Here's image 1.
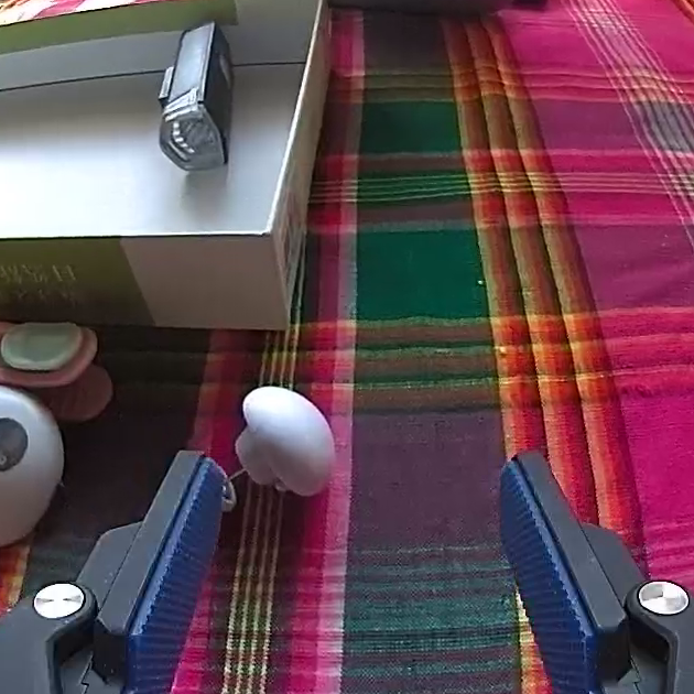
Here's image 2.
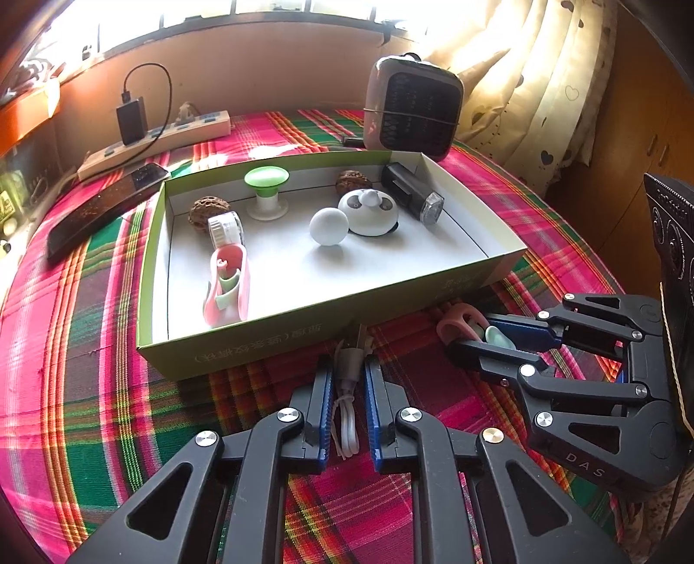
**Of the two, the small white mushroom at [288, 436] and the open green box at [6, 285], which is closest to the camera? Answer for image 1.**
the small white mushroom

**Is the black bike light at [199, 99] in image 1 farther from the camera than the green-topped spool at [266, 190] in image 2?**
yes

